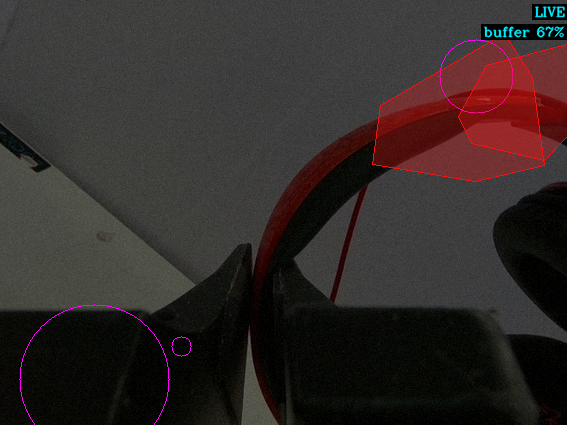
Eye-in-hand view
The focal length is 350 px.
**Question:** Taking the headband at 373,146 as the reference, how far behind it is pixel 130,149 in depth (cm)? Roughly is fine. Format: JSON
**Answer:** {"value_cm": 47}

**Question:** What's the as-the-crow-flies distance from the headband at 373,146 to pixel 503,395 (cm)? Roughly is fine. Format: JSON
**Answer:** {"value_cm": 9}

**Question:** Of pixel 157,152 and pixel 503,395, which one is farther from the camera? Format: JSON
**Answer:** {"value": "pixel 157,152"}

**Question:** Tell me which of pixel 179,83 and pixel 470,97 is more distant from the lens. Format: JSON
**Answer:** {"value": "pixel 179,83"}

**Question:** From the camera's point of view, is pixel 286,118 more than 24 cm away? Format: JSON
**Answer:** {"value": true}

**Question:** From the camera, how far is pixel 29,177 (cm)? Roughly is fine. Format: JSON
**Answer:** {"value_cm": 57}

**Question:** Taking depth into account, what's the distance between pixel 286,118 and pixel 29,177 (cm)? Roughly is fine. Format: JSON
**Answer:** {"value_cm": 44}

